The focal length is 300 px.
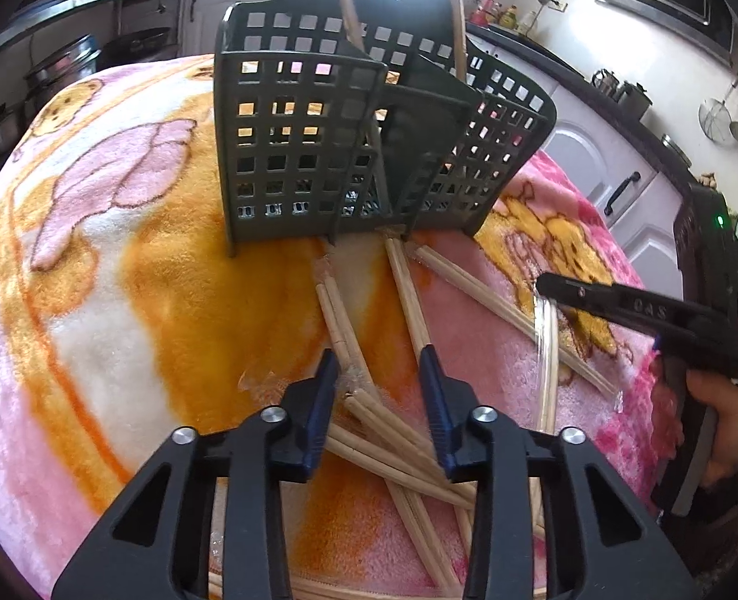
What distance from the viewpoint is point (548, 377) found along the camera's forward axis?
163 millimetres

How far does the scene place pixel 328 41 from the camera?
0.121 meters

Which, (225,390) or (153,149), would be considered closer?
(225,390)

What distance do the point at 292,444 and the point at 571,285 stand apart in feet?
0.626

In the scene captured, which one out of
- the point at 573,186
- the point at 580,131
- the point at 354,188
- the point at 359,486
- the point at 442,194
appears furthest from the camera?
the point at 580,131

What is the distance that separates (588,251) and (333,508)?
34.1cm

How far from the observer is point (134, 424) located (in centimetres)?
9.3

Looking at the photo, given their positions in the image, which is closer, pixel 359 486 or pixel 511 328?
pixel 359 486

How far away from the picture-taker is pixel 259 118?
9.5cm

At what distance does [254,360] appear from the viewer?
12.6 centimetres

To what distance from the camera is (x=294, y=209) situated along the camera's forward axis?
0.150 meters

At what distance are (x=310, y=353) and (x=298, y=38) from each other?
167 millimetres

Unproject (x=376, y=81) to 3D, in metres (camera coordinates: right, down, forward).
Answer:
(0.003, -0.084, 0.094)

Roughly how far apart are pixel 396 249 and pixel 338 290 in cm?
4.7

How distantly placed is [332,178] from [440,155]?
57 millimetres

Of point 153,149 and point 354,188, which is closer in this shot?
point 354,188

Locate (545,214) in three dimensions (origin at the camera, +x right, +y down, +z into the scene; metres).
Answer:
(0.190, -0.090, 0.277)

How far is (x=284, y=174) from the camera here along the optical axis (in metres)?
0.124

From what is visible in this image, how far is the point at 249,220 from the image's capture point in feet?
0.462

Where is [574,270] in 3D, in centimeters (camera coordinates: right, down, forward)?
(19.7, -2.6, 23.9)

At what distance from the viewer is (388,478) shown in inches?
4.21

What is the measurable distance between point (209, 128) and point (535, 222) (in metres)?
0.317

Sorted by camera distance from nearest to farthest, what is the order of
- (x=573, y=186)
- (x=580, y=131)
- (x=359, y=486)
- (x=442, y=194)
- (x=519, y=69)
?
(x=359, y=486) < (x=442, y=194) < (x=573, y=186) < (x=580, y=131) < (x=519, y=69)
